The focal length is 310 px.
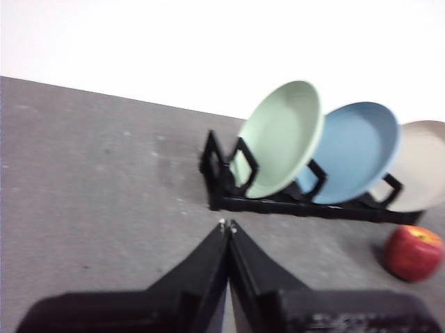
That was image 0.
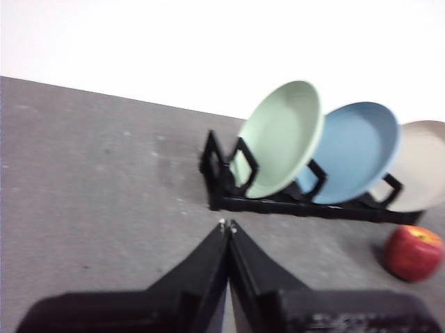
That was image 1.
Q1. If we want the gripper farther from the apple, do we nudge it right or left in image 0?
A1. left

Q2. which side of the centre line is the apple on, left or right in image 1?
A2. right

